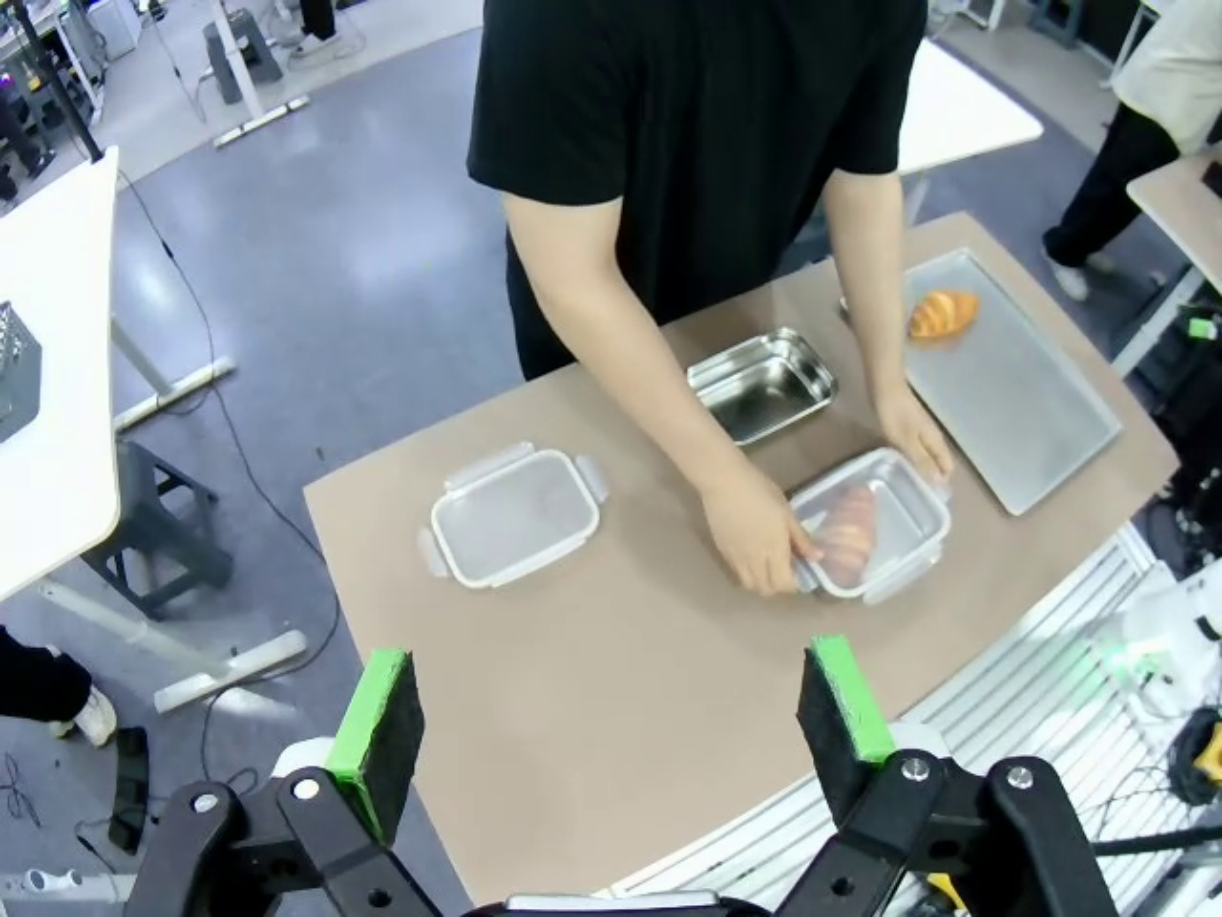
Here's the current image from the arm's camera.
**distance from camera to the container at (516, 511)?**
Roughly 826mm.

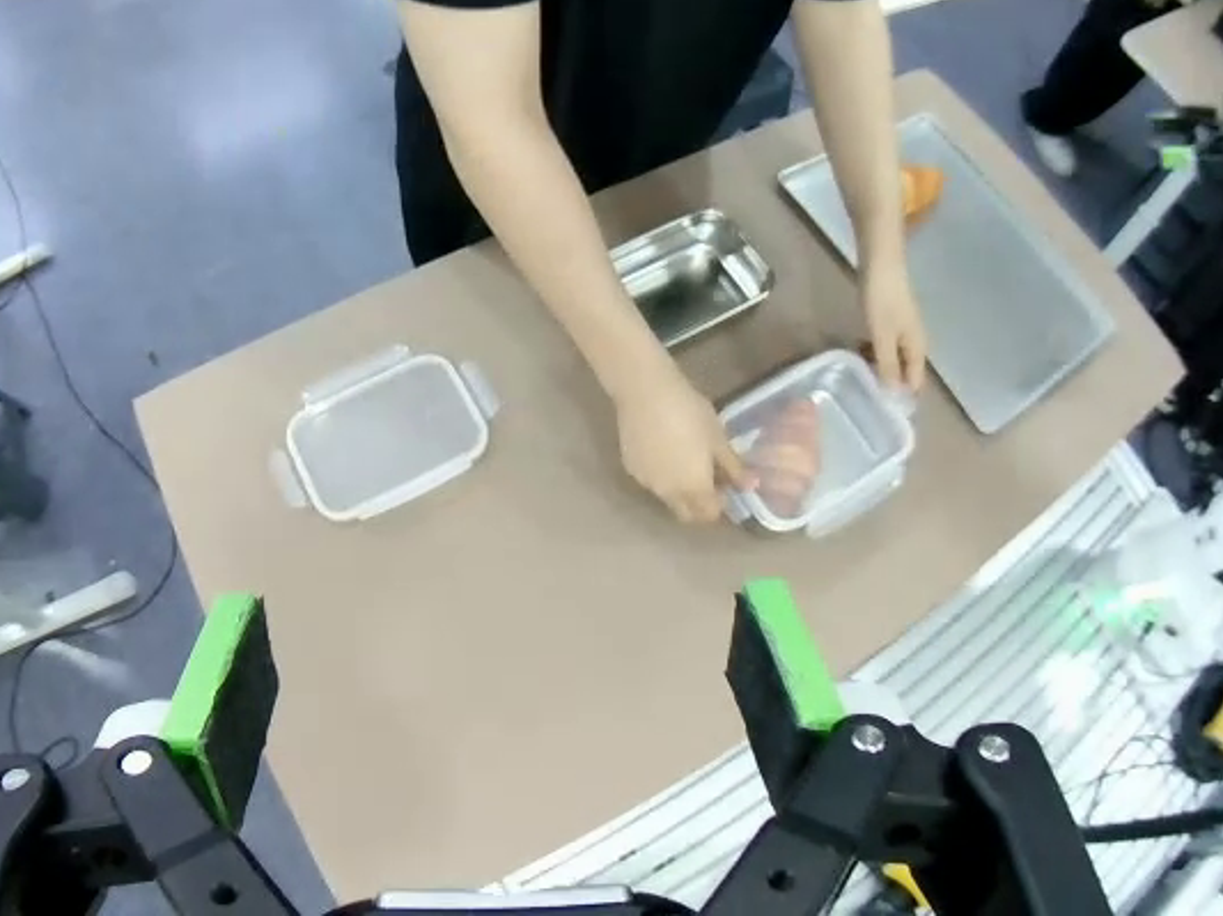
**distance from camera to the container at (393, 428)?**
Roughly 827mm.

